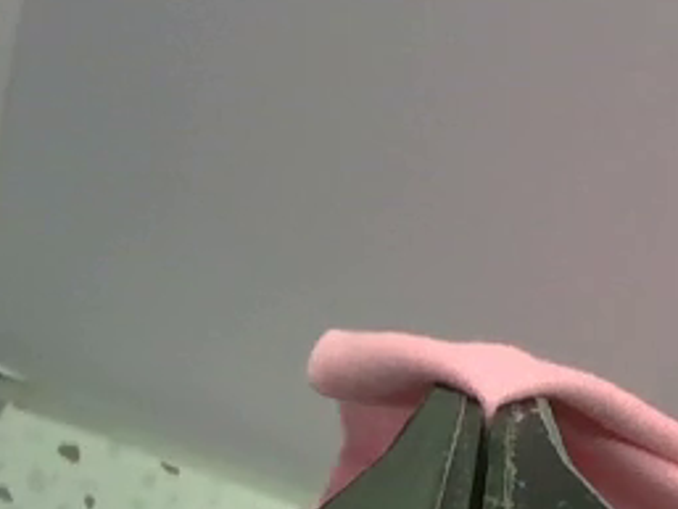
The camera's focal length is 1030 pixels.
[request] Of the two, the point at x=476, y=207 and the point at x=54, y=312, which one is farther back? Tell me briefly.
[reply] I think the point at x=54, y=312.
[request] How far is the point at x=568, y=43 from where the picture was taken? Round it. Tell me briefly.
[reply] The depth is 24 in.
[request] Verify: the point at x=518, y=299 has smaller depth from the camera than the point at x=35, y=367.
[reply] Yes
[request] how far is it the point at x=35, y=367 to the point at x=32, y=75
Round it. Tell me briefly.
[reply] They're about 10 in apart.
[request] Depth estimate for the point at x=32, y=75, please. Round it. Tell me briefly.
[reply] I'd estimate 29 in.
[request] How far from the camera would you say the point at x=557, y=201 is? Round it. Tell me briefly.
[reply] Estimated at 27 in.
[request] Judging from the image, how far is the point at x=518, y=299 from the point at x=568, y=43? Round it. Tell me briefly.
[reply] approx 8 in
